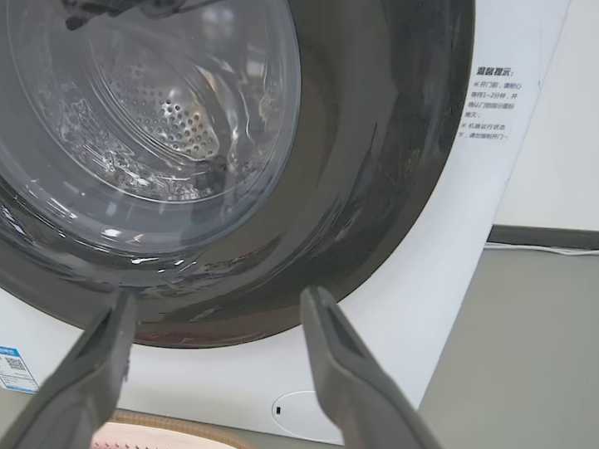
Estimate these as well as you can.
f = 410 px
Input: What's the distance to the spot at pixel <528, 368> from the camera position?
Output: around 76.6 centimeters
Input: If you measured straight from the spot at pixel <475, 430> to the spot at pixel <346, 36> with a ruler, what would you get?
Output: around 60.6 centimeters
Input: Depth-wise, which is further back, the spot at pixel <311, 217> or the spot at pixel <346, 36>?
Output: the spot at pixel <311, 217>
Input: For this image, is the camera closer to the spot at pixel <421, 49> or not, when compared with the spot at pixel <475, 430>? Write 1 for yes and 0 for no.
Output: 1
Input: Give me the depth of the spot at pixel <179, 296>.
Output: around 40.3 centimeters
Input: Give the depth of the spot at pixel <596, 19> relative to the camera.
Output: around 84.8 centimeters
